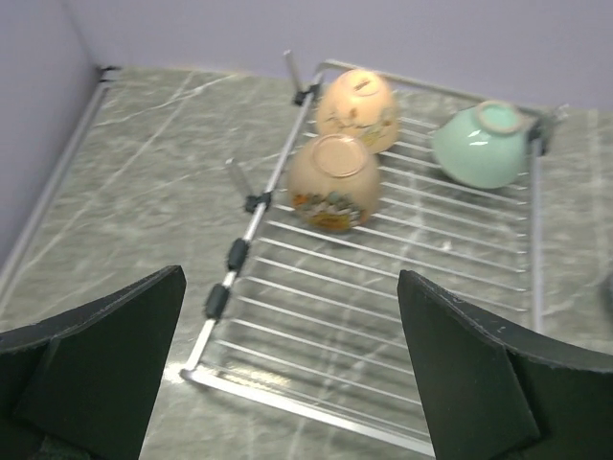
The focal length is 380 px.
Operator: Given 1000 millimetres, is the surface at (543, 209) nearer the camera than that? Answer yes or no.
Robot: Yes.
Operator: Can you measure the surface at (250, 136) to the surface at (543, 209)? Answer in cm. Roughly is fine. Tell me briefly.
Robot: The real-world distance between the surface at (250, 136) and the surface at (543, 209) is approximately 42 centimetres.
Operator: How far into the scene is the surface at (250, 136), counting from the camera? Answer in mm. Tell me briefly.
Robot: The z-distance from the camera to the surface at (250, 136) is 544 millimetres.
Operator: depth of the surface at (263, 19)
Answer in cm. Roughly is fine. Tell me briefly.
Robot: The surface at (263, 19) has a depth from the camera of 54 centimetres.
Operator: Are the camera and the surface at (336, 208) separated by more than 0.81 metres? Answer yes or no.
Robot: No.
